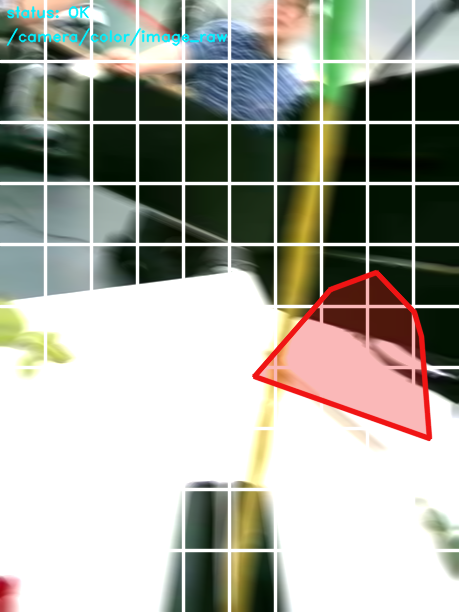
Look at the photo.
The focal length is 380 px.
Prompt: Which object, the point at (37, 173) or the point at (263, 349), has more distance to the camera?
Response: Farther: the point at (37, 173)

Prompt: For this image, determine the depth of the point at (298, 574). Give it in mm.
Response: Looks like 386 mm.

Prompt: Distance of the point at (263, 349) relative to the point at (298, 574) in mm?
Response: Roughly 431 mm.

